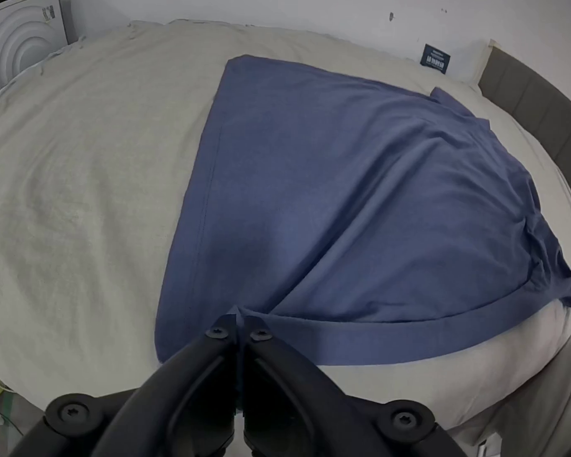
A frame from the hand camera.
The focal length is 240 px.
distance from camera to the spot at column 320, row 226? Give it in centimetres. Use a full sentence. The camera is separated from the spot at column 320, row 226 by 18.8 centimetres.
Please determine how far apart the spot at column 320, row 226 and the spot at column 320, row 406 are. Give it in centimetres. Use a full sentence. The estimated distance from the spot at column 320, row 406 to the spot at column 320, row 226 is 14.4 centimetres.
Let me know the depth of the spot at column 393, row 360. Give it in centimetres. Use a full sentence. The spot at column 393, row 360 has a depth from the camera of 15.5 centimetres.
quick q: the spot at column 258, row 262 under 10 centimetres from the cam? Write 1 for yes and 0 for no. 0
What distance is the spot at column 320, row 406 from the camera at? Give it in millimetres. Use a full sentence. The camera is separated from the spot at column 320, row 406 by 53 millimetres.
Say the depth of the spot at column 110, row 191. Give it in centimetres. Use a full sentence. Seen from the camera, the spot at column 110, row 191 lies at a depth of 16.2 centimetres.
